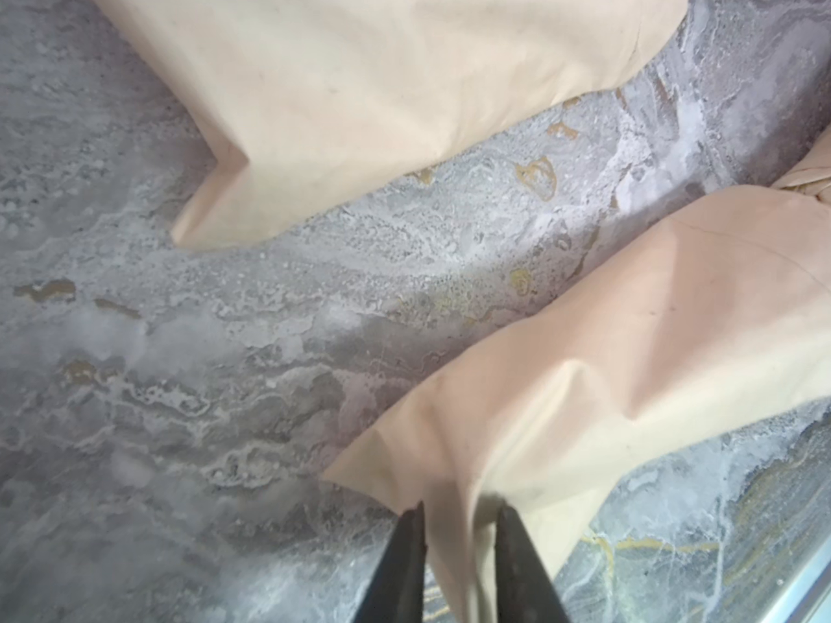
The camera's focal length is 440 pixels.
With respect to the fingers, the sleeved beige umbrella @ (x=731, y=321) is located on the right.
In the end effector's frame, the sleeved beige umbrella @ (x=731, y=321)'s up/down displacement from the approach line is 28 millimeters up.
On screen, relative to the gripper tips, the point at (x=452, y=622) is lower.
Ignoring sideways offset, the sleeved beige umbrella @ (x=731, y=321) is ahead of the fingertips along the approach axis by 35 millimeters.
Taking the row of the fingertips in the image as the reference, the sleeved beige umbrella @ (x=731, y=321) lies above it.
